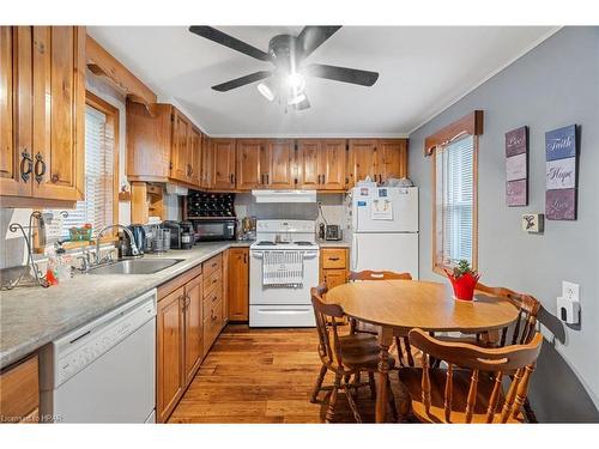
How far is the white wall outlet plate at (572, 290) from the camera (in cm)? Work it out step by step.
Opposite edges: (571, 281), (571, 300)
Actual size ~ 8.9 cm
Size in pixels = 300 - 281 = 19 px
Focal length ~ 310 px
Distance from the camera = focal length * actual size / size in pixels = 310 * 8.9 / 19 = 145.2 cm
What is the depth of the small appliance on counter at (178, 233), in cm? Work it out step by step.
Opposite edges: (162, 227), (193, 227)
Actual size ~ 31.2 cm
Size in pixels = 193 - 162 = 31 px
Distance from the camera = focal length * actual size / size in pixels = 310 * 31.2 / 31 = 312.0 cm
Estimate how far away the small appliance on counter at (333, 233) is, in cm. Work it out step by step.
Opposite edges: (324, 233), (342, 233)
Actual size ~ 24.4 cm
Size in pixels = 342 - 324 = 18 px
Distance from the camera = focal length * actual size / size in pixels = 310 * 24.4 / 18 = 420.2 cm
